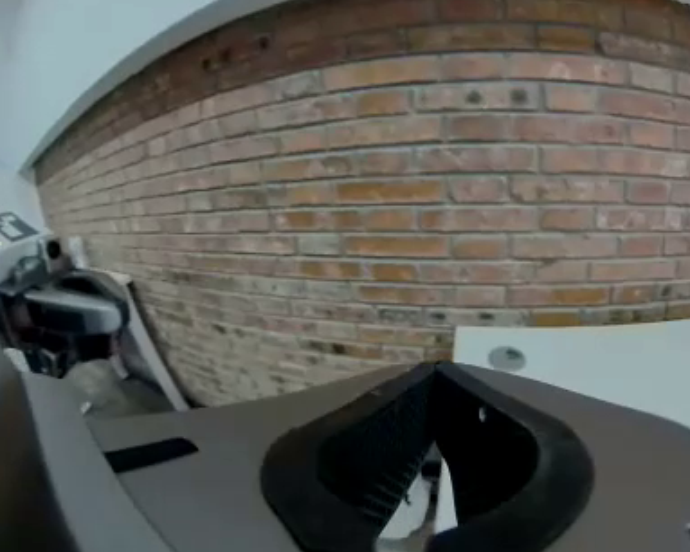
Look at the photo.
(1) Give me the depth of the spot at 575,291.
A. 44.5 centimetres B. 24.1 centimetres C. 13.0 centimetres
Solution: A
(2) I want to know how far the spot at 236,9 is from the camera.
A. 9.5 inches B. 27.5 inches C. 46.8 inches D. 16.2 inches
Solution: D
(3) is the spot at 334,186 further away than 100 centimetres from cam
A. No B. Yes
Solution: A
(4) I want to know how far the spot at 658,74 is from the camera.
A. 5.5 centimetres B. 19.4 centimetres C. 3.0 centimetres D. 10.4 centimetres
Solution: B
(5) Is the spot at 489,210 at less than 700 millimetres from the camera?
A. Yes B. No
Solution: A
